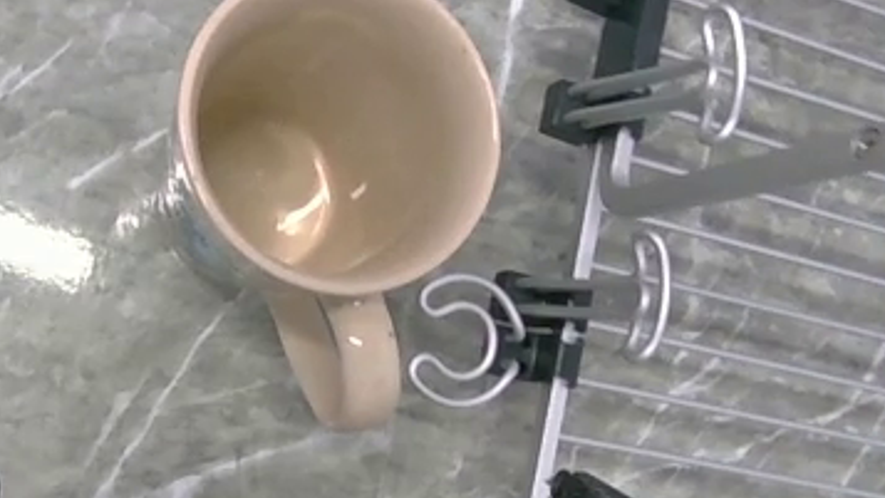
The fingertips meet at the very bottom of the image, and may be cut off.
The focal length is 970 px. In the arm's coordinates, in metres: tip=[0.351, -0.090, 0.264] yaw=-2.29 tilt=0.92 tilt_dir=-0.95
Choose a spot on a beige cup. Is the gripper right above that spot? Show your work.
Beige cup: pixel (338, 120)
Spot straight below the gripper: (120, 420)
Error right in the picture ≈ 0.076 m
Error up in the picture ≈ 0.116 m
Picture right, in the arm's axes = (cos(yaw), sin(yaw)) = (cos(-2.29), sin(-2.29)) = (-0.659, -0.752)
Picture up, in the arm's axes = (-sin(yaw), cos(yaw)) = (0.752, -0.659)
Move = error right * picture right + error up * picture up = 0.076 * (-0.659, -0.752) + 0.116 * (0.752, -0.659) = (0.037, -0.134) m
New position = tip + move = (0.351, -0.090) + (0.037, -0.134) = (0.388, -0.224) m
Distance to move = sqrt(0.037^2 + (-0.134)^2) = 0.139 m
Lined up (within 0.02 m)? 0.139 >= 0.02, so no
